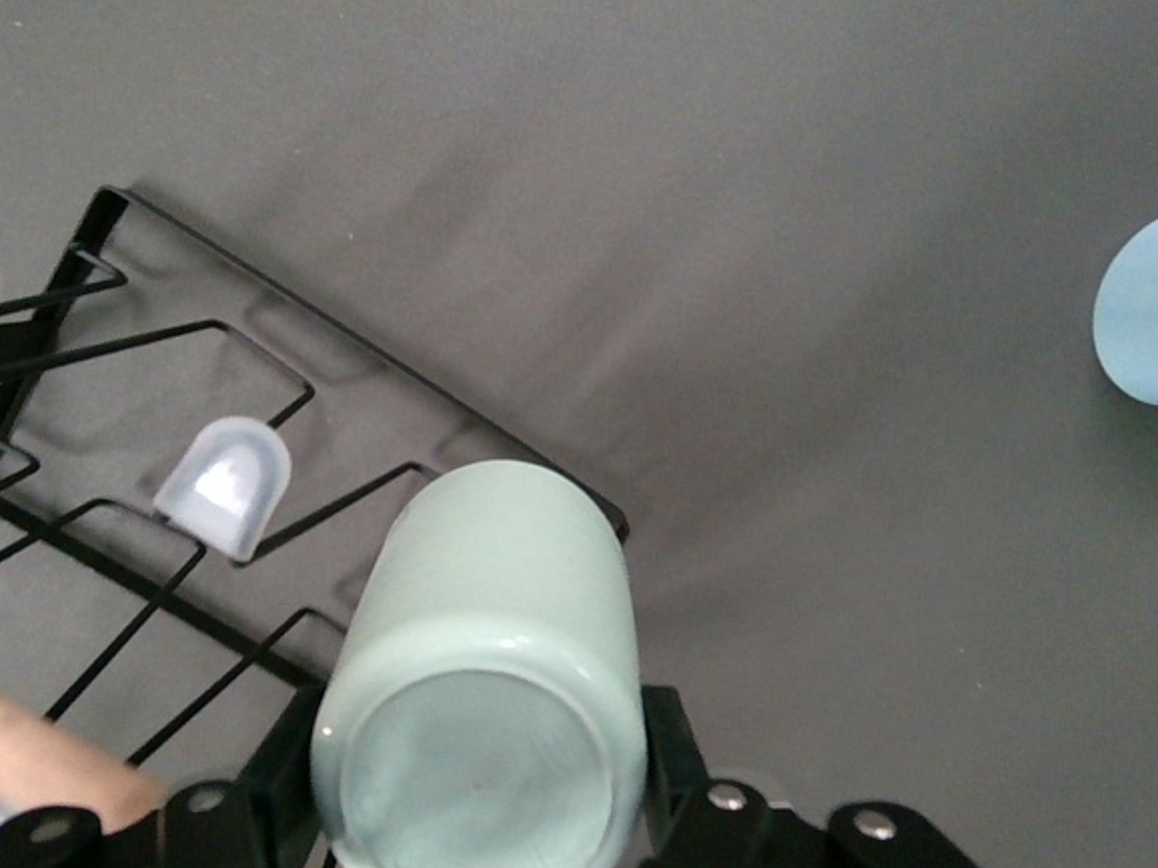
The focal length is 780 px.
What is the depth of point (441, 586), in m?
0.14
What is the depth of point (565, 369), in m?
0.29
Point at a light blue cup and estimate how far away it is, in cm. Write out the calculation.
Location: (479, 738)
Opposite edges: (325, 696), (638, 696)
Apparent size = 638 - 325 = 313 px
Actual size ~ 5.1 cm
Distance from the camera = focal length * actual size / apparent size = 780 * 5.1 / 313 = 12.7 cm
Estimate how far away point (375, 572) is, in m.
0.16
